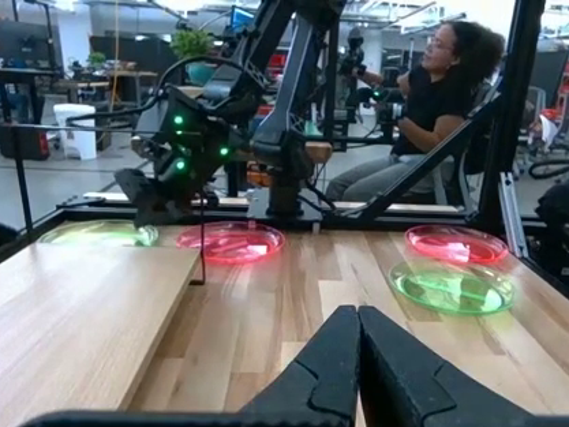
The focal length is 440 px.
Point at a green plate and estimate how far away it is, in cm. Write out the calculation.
Location: (107, 232)
Endpoints: (51, 230), (157, 234)
Size in the image = √((157 - 51)² + (234 - 230)²) = 106 px
Actual size ≈ 17.0 cm
Distance from the camera = focal length × actual size / size in the image = 440 × 17.0 / 106 = 70.6 cm
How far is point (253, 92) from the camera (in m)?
0.616
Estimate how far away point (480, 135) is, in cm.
80.4
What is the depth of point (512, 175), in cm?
76.5
